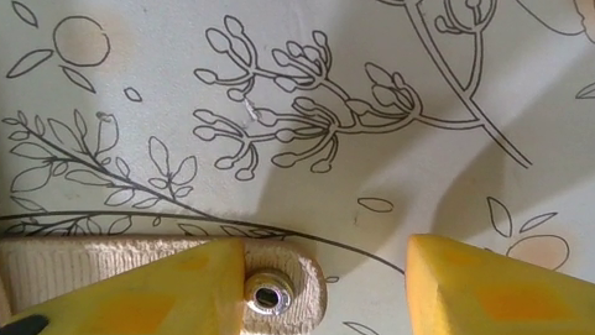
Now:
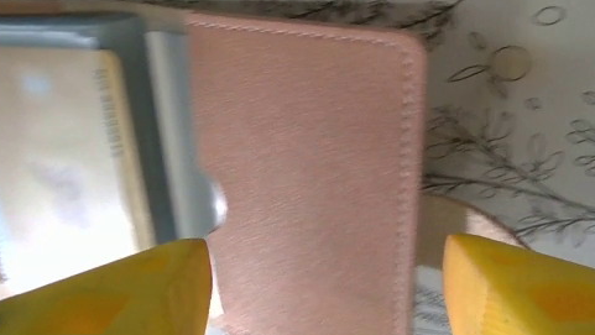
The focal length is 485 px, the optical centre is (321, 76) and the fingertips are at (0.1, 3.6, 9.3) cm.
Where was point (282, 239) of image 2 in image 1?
out of view
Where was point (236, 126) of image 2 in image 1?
out of view
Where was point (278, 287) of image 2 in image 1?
out of view
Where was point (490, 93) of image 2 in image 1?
[70, 87]
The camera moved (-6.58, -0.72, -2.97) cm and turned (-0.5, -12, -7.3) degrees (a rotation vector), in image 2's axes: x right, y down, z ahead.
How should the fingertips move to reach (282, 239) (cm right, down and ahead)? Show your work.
In image 1: out of view, so can't triangulate
Estimated depth: about 13.0 cm
Right of the camera = (x - centre x) * depth / focal length = (282 - 321) * 13.0 / 485 = -1.0 cm
Down from the camera = (y - centre y) * depth / focal length = (239 - 76) * 13.0 / 485 = 4.4 cm
From the fingertips = (right, down, depth) - fingertips = (-1.0, 4.4, 13.0) - (0.1, 3.6, 9.3) = (-1.1, 0.8, 3.7) cm
If I closed now, would that point be between the fingertips? no
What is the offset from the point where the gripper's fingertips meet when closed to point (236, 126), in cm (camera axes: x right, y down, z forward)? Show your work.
In image 1: out of view, so can't triangulate
Estimated depth: about 12.2 cm
Right of the camera = (x - centre x) * depth / focal length = (236 - 321) * 12.2 / 485 = -2.1 cm
Down from the camera = (y - centre y) * depth / focal length = (126 - 76) * 12.2 / 485 = 1.3 cm
From the fingertips = (right, down, depth) - fingertips = (-2.1, 1.3, 12.2) - (0.1, 3.6, 9.3) = (-2.2, -2.3, 2.9) cm
If I closed now, would that point be between the fingertips? no
